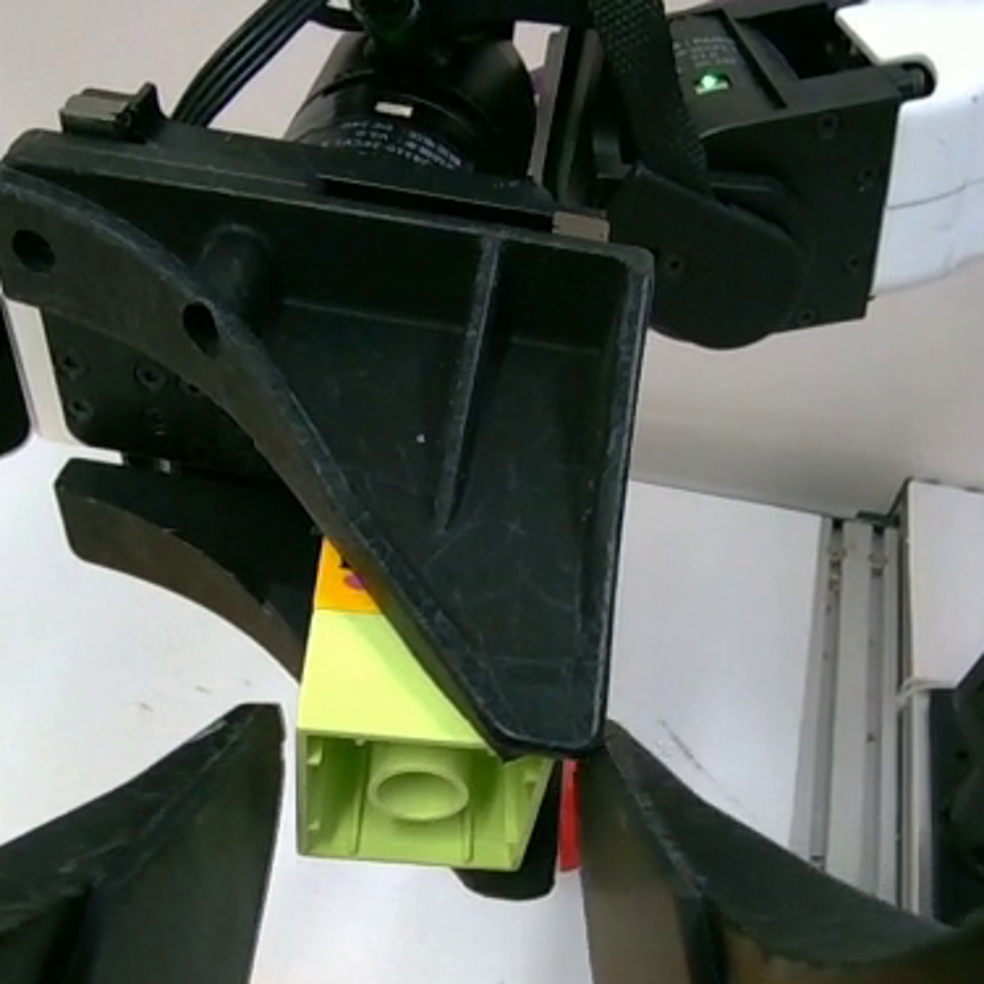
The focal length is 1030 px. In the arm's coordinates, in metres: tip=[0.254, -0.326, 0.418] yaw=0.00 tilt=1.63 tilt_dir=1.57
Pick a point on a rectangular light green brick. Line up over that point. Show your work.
Rectangular light green brick: at (401, 783)
Where the gripper would land: (421, 739)
Gap right in the picture ≈ -0.003 m
Gap up in the picture ≈ -0.005 m
Picture right, in the arm's axes = (cos(yaw), sin(yaw)) = (cos(0.00), sin(0.00)) = (1.000, 0.000)
Picture up, in the arm's axes = (-sin(yaw), cos(yaw)) = (0.000, 1.000)
Move = gap right * picture right + gap up * picture up = -0.003 * (1.000, 0.000) + (-0.005) * (0.000, 1.000) = (-0.003, -0.005) m
New position = tip + move = (0.254, -0.326) + (-0.003, -0.005) = (0.251, -0.331) m
Length of the move = sqrt((-0.003)^2 + (-0.005)^2) = 0.006 m
Lined up already (within 0.02 m)? 0.006 < 0.02, so yes
